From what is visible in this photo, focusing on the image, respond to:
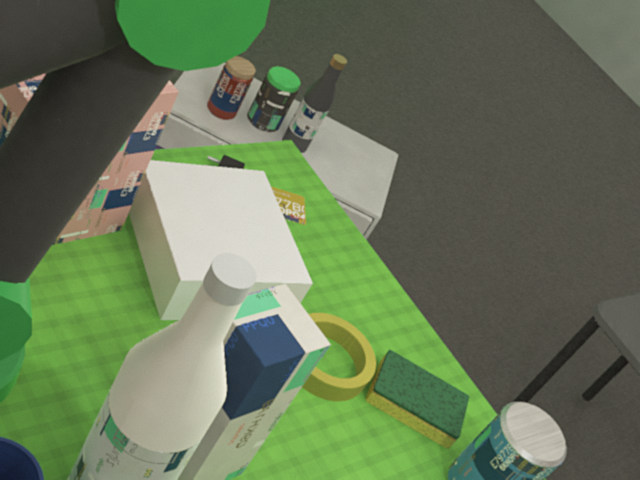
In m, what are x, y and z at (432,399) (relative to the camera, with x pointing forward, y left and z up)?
(0.996, -0.120, -0.171)

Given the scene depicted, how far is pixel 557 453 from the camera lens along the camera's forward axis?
35.04 inches

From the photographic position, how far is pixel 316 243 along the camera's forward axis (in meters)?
1.14

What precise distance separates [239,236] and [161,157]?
0.20 metres

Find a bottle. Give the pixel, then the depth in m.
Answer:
(168, 387), 0.622 m

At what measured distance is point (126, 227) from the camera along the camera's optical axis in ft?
3.34

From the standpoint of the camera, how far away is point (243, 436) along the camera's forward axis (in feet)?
2.55

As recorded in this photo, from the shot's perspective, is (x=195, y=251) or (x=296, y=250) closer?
(x=195, y=251)

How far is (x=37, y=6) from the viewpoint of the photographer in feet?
1.77

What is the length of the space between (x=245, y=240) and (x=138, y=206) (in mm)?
125

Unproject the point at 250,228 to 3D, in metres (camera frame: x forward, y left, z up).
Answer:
(1.004, 0.075, 0.012)

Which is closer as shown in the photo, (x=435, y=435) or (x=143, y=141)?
(x=143, y=141)

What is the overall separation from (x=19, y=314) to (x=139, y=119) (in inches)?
7.42

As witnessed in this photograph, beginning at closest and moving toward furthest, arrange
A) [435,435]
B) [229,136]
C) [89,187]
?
1. [89,187]
2. [435,435]
3. [229,136]

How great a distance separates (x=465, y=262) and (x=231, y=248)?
6.301 feet

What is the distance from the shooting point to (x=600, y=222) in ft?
11.00

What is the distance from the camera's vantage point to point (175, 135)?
1.94 m

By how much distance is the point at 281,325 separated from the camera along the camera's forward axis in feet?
2.38
